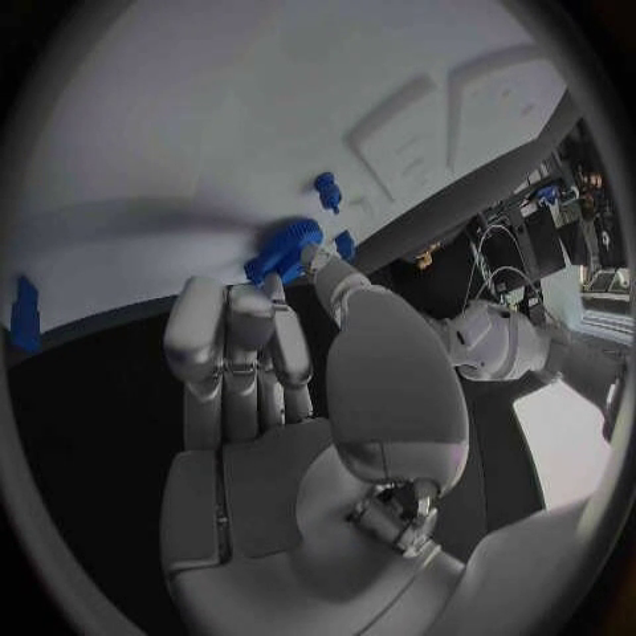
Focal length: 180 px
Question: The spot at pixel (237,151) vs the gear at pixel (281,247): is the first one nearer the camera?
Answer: Yes.

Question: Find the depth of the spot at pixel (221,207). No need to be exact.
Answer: Estimated at 87 mm.

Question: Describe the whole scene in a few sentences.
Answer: A grey robotic hand with jointed fingers reaches toward a pale surface and pinches a blue ridged part between its thumb and fingers. A few other blue parts sit on the surface nearby. On the right, another robotic part and some cluttered equipment are visible in the background.

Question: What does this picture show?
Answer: It shows a wide, round-edged view of a grey robotic hand gripping a blue toothed part at a light-coloured surface with other blue pieces on it.

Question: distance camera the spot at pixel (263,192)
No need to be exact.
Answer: It's about 93 mm away.

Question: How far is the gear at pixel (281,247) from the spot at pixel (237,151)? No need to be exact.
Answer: It comes to 83 mm.

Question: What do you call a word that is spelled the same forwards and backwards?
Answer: It is called a palindrome.

